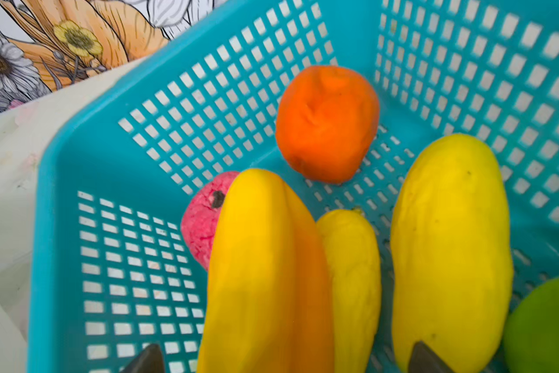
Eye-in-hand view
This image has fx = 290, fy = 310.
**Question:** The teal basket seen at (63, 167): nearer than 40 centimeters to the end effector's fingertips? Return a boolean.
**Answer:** True

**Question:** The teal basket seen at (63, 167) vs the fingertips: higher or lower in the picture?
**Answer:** Higher

